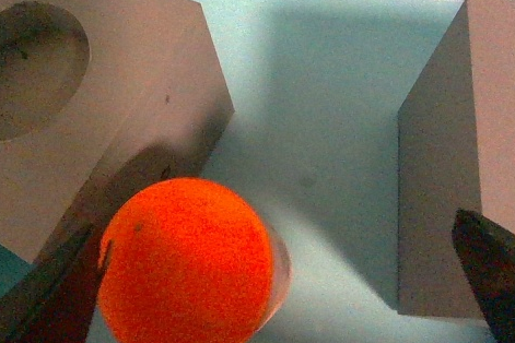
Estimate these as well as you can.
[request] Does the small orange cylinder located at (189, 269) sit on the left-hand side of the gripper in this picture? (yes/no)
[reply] yes
